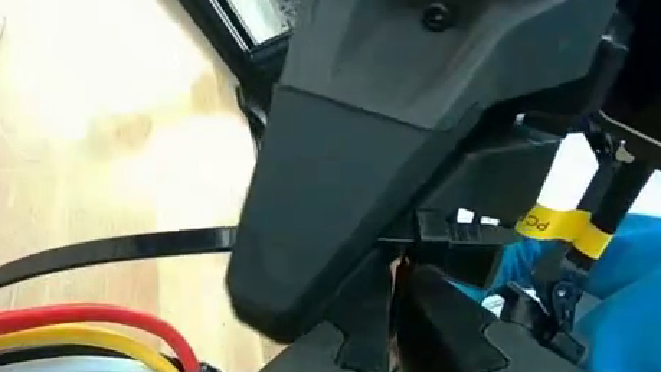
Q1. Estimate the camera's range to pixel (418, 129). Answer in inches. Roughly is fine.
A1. ~3 inches

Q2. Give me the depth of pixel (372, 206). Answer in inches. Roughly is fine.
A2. ~3 inches

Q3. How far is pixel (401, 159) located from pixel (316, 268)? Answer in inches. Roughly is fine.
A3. ~1 inch

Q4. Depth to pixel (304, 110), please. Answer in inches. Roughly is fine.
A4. ~3 inches

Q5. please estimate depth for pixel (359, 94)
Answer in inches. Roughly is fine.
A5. ~3 inches

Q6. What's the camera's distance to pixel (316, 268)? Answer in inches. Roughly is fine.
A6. ~3 inches

